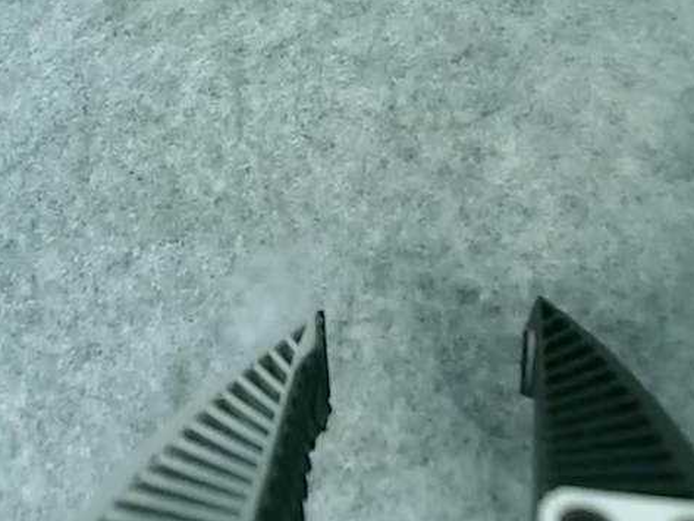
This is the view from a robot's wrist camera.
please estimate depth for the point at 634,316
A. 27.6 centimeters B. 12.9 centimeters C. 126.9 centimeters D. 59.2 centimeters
B
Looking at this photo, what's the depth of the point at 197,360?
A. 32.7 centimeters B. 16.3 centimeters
B
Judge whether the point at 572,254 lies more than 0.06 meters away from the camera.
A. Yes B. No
A
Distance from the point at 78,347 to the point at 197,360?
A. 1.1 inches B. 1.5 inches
B
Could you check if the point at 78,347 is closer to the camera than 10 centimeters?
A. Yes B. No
B
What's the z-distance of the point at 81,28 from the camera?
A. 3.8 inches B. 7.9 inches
B
